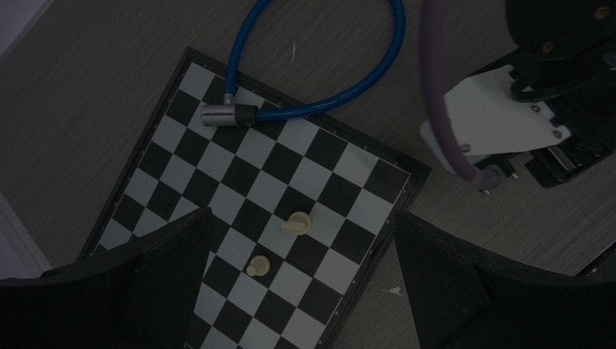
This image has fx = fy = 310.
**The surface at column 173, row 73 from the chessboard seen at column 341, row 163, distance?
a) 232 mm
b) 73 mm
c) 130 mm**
a)

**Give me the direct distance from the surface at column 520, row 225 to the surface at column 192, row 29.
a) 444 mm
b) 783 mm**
a)

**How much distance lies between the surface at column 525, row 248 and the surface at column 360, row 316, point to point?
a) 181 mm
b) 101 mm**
a)

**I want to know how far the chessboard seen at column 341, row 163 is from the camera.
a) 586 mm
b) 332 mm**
b)

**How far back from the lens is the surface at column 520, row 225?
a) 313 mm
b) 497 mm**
a)

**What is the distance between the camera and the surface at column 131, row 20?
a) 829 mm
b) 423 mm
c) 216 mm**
b)

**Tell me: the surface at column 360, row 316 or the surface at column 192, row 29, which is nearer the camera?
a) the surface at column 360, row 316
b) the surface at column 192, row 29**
a)

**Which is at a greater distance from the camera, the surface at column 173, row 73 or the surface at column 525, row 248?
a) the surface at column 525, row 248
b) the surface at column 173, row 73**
b)

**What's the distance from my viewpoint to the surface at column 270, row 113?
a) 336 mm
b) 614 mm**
a)

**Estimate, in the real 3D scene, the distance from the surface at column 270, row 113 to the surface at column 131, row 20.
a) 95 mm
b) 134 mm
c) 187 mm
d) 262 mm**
d)

